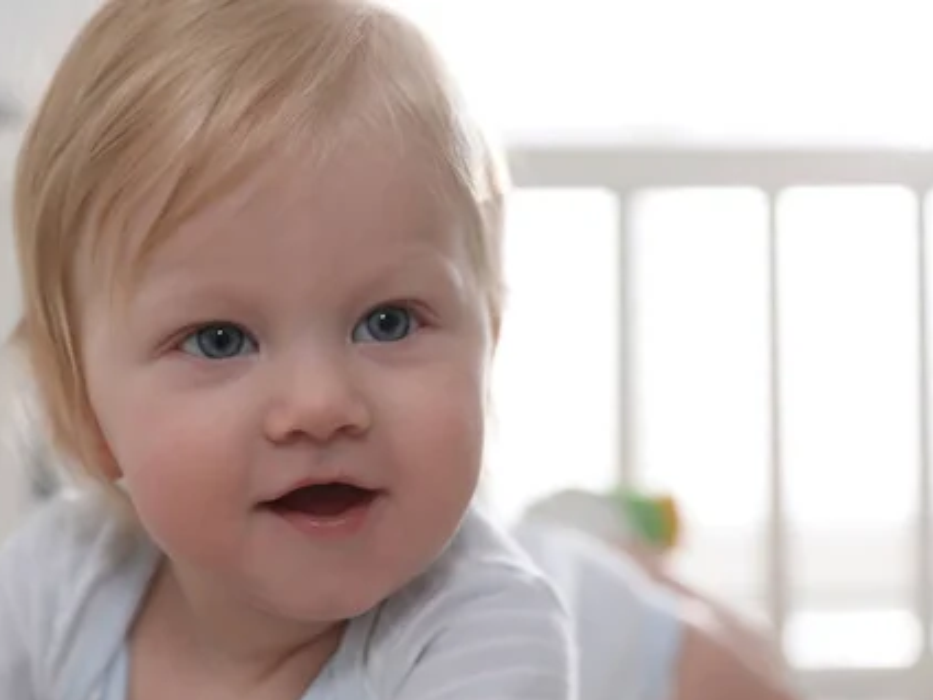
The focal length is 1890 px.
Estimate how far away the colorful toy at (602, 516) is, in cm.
134.5
